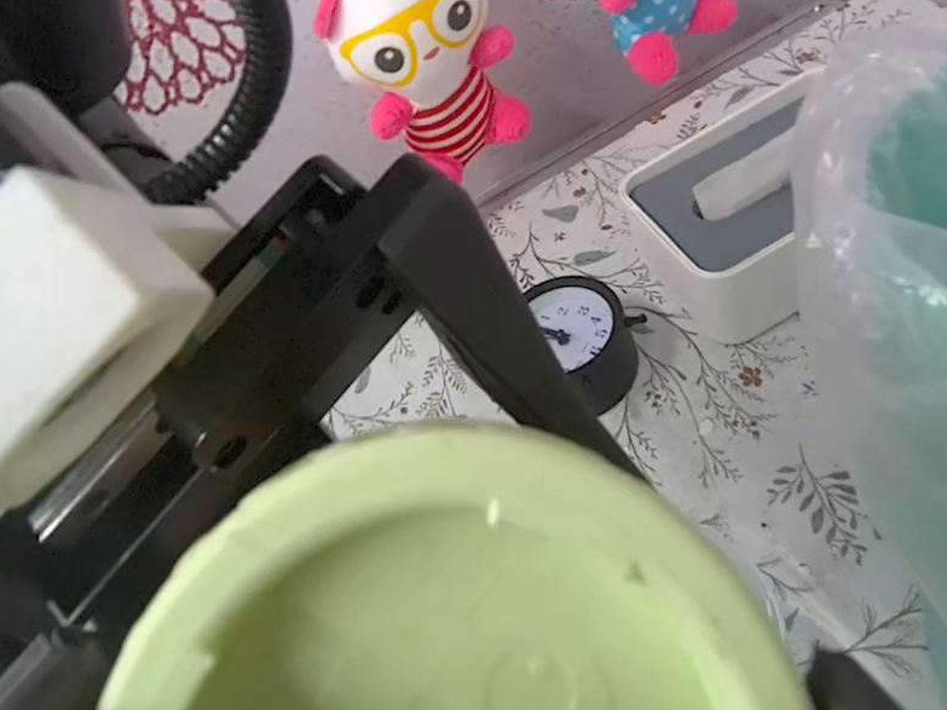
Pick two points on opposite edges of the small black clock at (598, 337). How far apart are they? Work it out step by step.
True span ≈ 8.5 cm
Edges: (558, 277), (632, 387)
Span in the image = √((632 − 558)² + (387 − 277)²) = 133 px
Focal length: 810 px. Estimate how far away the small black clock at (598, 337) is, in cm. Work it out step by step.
Distance from the camera = focal length × true span / span in the image = 810 × 8.5 / 133 = 51.8 cm
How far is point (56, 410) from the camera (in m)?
0.09
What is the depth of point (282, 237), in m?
0.16
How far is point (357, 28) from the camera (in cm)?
58.3
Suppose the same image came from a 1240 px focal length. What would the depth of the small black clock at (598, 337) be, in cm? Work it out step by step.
Distance from the camera = focal length × true span / span in the image = 1240 × 8.5 / 133 = 79.2 cm
